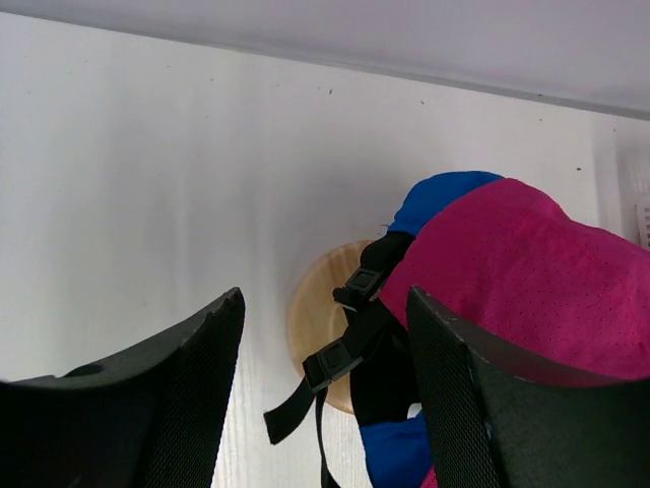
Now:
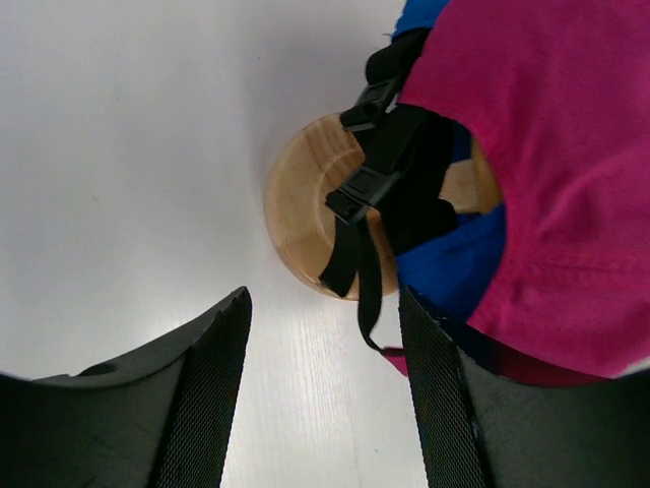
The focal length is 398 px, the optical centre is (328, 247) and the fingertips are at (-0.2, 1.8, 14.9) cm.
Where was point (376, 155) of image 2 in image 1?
[350, 335]
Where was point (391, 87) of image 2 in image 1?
[375, 280]
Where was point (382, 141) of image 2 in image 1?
[357, 326]
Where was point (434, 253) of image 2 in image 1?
[388, 433]
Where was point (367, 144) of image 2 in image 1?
[350, 322]
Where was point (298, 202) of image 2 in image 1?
[314, 320]
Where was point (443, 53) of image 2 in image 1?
[414, 267]
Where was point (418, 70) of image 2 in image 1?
[396, 275]
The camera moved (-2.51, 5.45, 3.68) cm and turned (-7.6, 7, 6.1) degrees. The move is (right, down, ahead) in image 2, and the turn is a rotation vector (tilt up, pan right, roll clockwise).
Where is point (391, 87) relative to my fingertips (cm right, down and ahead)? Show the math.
Match in image 1: (375, 280)
Lens distortion: small
Corrected for the turn = (375, 280) rotated by (7.6, -7, -6.1) degrees = (327, 225)
Disparity in y = 225 - 87 = 138 px
Pixels from centre = 225 - 247 = -22 px
Depth = (focal length · move down - pixels from centre · move ahead) / disparity = (398 · 5.45 - (-22) · 3.68) / 138 = (2169.1 - (-80.96)) / 138 = 2250.06 / 138 = 16.3 cm
Right of the camera = (x - centre x) · depth / focal length = (391 - 328) · 16.3 / 398 = 2.6 cm
Down from the camera = (y - centre y) · depth / focal length = (87 - 247) · 16.3 / 398 = -6.6 cm
Offset = (right, down, depth) - fingertips = (2.6, -6.6, 16.3) - (-0.2, 1.8, 14.9) = (2.8, -8.4, 1.4) cm
Is that point where the fingertips would close? no
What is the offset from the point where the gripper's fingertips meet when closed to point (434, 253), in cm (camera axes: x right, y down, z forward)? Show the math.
Match in image 1: (388, 433)
Lens distortion: small
Corrected for the turn = (388, 433) rotated by (7.6, -7, -6.1) degrees = (353, 366)
Disparity in y = 366 - 253 = 113 px
Pixels from centre = 366 - 247 = 119 px
Depth = (focal length · move down - pixels from centre · move ahead) / disparity = (398 · 5.45 - 119 · 3.68) / 113 = (2169.1 - 437.92) / 113 = 1731.18 / 113 = 15.3 cm
Right of the camera = (x - centre x) · depth / focal length = (434 - 328) · 15.3 / 398 = 4.1 cm
Down from the camera = (y - centre y) · depth / focal length = (253 - 247) · 15.3 / 398 = 0.2 cm
Offset = (right, down, depth) - fingertips = (4.1, 0.2, 15.3) - (-0.2, 1.8, 14.9) = (4.3, -1.6, 0.4) cm
Is that point where the fingertips would close? maybe
